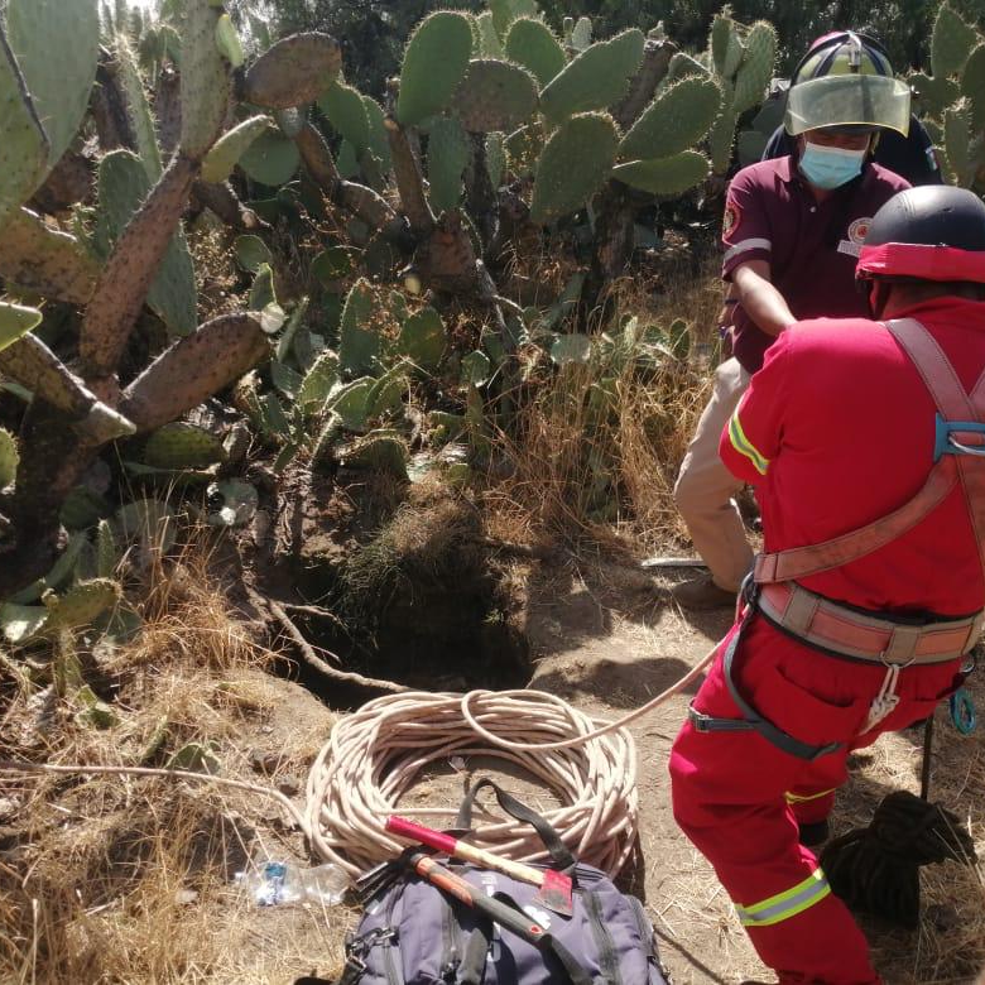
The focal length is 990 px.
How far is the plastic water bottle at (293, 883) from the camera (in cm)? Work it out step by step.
Edge pixels: (236, 882), (351, 882)
True size across the view ≈ 27.3 cm
Apparent size = 351 - 236 = 115 px
Depth = focal length * true size / apparent size = 990 * 27.3 / 115 = 235.0 cm
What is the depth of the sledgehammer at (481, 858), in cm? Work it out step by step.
Edge pixels: (390, 815), (571, 901)
True size across the view ≈ 42.2 cm
Apparent size = sqrt((571 - 390)^2 + (901 - 815)^2) = 200 px
Depth = focal length * true size / apparent size = 990 * 42.2 / 200 = 208.9 cm
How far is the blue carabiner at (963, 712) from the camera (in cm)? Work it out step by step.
Edge pixels: (958, 689), (968, 736)
True size across the view ≈ 10.1 cm
Apparent size = sqrt((968 - 958)^2 + (736 - 689)^2) = 48 px
Depth = focal length * true size / apparent size = 990 * 10.1 / 48 = 208.3 cm
